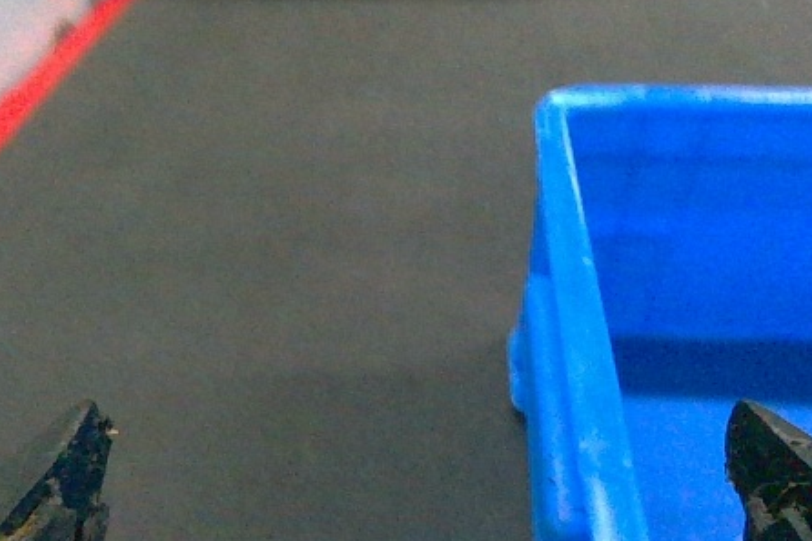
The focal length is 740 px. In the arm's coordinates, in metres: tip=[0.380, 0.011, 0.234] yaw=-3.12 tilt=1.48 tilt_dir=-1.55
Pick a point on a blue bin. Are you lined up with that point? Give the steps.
Blue bin: pixel (758, 186)
Where the gripper would land, going straight down: below the picture
Offset right in the picture ≈ 0.182 m
Offset up in the picture ≈ 0.243 m
Picture right, in the arm's axes = (cos(yaw), sin(yaw)) = (cos(-3.12), sin(-3.12)) = (-1.000, -0.022)
Picture up, in the arm's axes = (-sin(yaw), cos(yaw)) = (0.022, -1.000)
Move = offset right · picture right + offset up · picture up = 0.182 · (-1.000, -0.022) + 0.243 · (0.022, -1.000) = (-0.177, -0.247) m
Target = tip + move = (0.380, 0.011) + (-0.177, -0.247) = (0.203, -0.236) m
Length of the move = √((-0.177)² + (-0.247)²) = 0.304 m
Lined up (within 0.02 m)? 0.304 ≥ 0.02, so no
